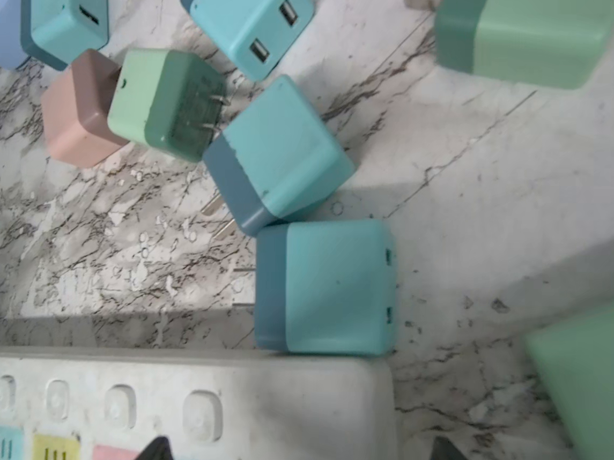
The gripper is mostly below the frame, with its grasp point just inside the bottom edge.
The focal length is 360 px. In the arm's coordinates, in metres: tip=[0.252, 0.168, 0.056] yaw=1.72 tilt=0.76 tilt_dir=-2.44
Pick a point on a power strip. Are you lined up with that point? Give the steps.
Power strip: pixel (307, 392)
Spot straight below the gripper: (312, 449)
Offset right in the picture ≈ -0.002 m
Offset up in the picture ≈ 0.014 m
Picture right, in the arm's axes = (cos(yaw), sin(yaw)) = (cos(1.72), sin(1.72)) = (-0.149, 0.989)
Picture up, in the arm's axes = (-sin(yaw), cos(yaw)) = (-0.989, -0.149)
Move = offset right * picture right + offset up * picture up = -0.002 * (-0.149, 0.989) + 0.014 * (-0.989, -0.149) = (-0.014, -0.004) m
Target = tip + move = (0.252, 0.168) + (-0.014, -0.004) = (0.238, 0.164) m
Length of the move = sqrt((-0.014)^2 + (-0.004)^2) = 0.015 m
Lined up (within 0.02 m)? 0.015 < 0.02, so yes
